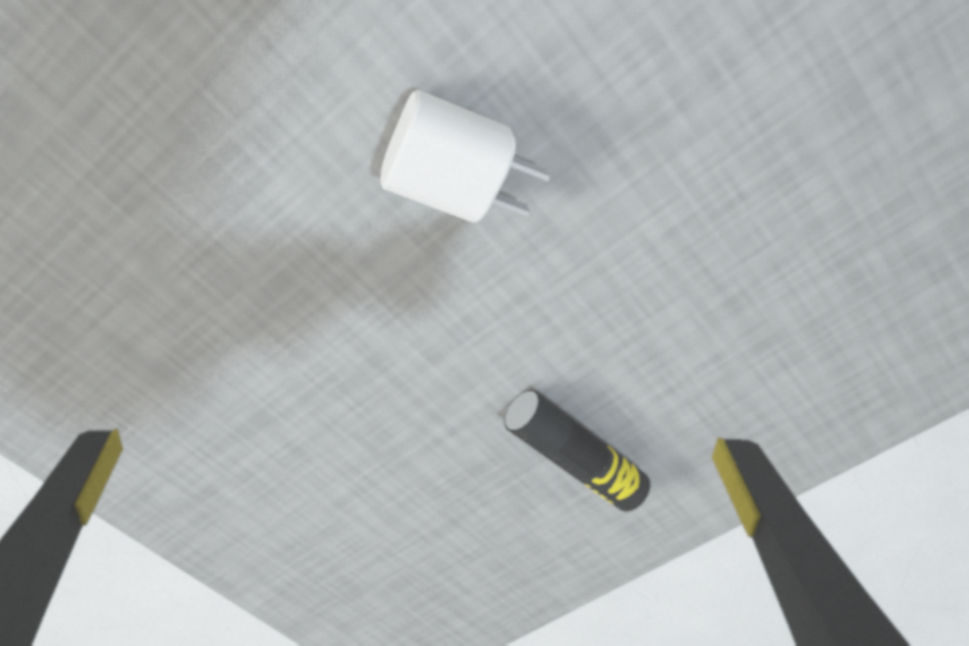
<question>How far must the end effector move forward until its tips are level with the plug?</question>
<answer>0.118 m</answer>
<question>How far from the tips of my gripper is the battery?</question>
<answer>0.185 m</answer>
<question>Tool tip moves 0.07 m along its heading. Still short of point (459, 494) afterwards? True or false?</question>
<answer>true</answer>
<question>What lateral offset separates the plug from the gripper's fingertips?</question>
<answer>right: 0.010 m</answer>
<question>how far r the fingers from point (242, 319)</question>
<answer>0.170 m</answer>
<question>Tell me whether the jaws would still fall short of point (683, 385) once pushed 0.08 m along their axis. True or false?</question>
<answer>true</answer>
